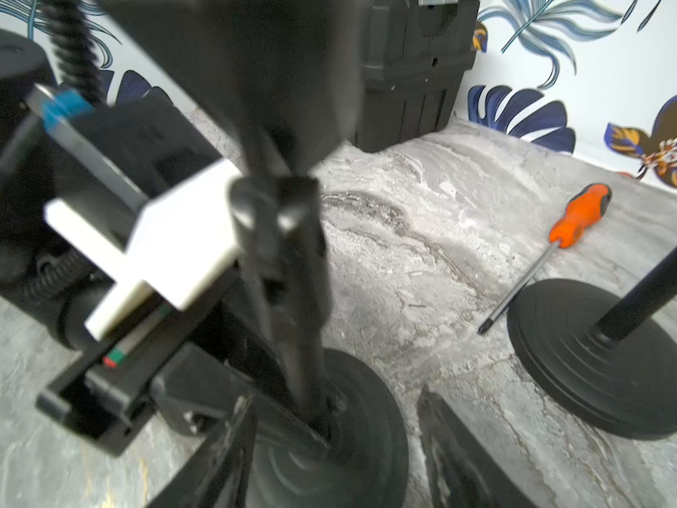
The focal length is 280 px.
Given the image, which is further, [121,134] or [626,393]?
[626,393]

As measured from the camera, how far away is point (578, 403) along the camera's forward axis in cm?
18.8

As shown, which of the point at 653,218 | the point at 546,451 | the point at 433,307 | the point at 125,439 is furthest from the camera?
the point at 653,218

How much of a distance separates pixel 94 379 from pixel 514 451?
0.733 feet

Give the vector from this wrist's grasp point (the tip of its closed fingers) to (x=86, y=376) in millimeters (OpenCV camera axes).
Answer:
(-95, -7, 11)

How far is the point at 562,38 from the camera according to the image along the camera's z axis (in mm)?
414

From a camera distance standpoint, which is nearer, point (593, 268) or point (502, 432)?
point (502, 432)

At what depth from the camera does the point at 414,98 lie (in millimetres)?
414

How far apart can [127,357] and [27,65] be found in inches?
4.47

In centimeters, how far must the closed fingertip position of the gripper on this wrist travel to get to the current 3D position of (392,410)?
10.8

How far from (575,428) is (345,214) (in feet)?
0.842

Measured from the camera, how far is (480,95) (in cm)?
53.4

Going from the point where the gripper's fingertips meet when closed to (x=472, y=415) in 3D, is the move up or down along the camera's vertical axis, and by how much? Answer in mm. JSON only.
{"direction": "down", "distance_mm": 51}

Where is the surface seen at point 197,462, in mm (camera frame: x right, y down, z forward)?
(-32, 44, 66)

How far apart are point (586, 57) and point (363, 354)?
1.691 ft

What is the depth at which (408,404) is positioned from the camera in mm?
194

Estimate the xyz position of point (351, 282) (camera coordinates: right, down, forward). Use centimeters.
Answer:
(1.2, 2.4, 26.4)

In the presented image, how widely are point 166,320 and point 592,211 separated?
39.7cm

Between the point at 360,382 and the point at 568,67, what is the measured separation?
0.533 metres

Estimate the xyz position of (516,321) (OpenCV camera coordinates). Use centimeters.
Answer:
(14.5, 5.1, 23.0)

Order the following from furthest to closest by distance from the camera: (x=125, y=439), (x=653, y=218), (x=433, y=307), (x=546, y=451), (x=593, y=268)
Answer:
(x=653, y=218) → (x=593, y=268) → (x=433, y=307) → (x=546, y=451) → (x=125, y=439)

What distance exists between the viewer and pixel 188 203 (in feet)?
0.246

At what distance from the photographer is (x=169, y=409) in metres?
0.117

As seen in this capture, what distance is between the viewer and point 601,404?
18.3cm

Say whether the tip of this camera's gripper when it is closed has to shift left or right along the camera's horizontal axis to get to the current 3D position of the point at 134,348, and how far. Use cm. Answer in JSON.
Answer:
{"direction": "left", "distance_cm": 8.4}

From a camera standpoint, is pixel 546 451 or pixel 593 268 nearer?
pixel 546 451

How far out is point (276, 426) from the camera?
129 mm
